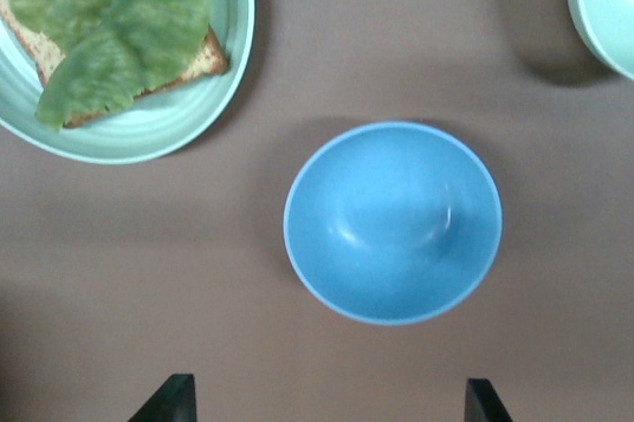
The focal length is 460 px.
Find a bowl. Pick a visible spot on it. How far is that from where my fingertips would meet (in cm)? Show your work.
Where the fingertips would meet: at (331, 403), depth: about 16.4 cm
Bowl: at (392, 224), depth: about 33.3 cm
Forward = object depth - fingertip depth = 33.3 - 16.4 = 16.9 cm
Right of the fingertips: about 3.4 cm
Down from the fingertips: about -6.6 cm
Straight-line distance = sqrt(forward^2 + right^2 + down^2) = sqrt(16.9^2 + 3.4^2 + (-6.6)^2) = 18.5 cm
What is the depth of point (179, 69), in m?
0.276
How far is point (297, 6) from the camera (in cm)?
29.0
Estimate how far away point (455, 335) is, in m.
0.375
